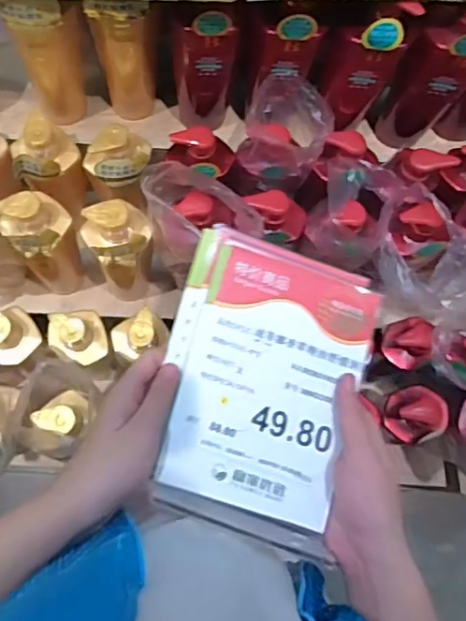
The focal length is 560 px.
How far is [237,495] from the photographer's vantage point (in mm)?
484

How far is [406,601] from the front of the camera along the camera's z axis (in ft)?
1.499

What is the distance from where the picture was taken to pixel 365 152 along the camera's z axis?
0.659 m

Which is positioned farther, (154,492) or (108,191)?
(108,191)

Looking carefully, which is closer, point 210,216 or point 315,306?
point 315,306

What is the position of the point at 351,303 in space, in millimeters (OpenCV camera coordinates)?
(103, -9, 509)

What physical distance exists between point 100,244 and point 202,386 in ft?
0.778

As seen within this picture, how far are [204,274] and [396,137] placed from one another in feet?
1.374

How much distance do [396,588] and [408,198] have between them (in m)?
0.388

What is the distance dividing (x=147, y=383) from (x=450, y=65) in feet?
1.493

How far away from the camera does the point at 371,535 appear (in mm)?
462

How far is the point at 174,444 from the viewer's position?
47.3 cm

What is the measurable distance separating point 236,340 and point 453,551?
154.4 centimetres

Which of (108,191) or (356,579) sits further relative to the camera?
(108,191)

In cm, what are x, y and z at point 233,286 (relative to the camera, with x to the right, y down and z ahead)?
(0.0, -2.3, 49.3)

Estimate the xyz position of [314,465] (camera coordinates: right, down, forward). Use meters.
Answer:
(0.065, 0.123, 0.497)

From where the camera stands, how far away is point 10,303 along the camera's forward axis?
0.795 metres

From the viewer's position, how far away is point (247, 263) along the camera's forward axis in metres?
0.493

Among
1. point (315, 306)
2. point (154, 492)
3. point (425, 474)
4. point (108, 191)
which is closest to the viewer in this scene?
point (154, 492)

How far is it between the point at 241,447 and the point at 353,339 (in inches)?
5.21

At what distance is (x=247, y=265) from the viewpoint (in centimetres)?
49.3

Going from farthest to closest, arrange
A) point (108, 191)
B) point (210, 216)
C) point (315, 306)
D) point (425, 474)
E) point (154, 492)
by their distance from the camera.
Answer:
point (425, 474)
point (108, 191)
point (210, 216)
point (315, 306)
point (154, 492)

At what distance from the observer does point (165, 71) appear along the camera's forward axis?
25.97 inches
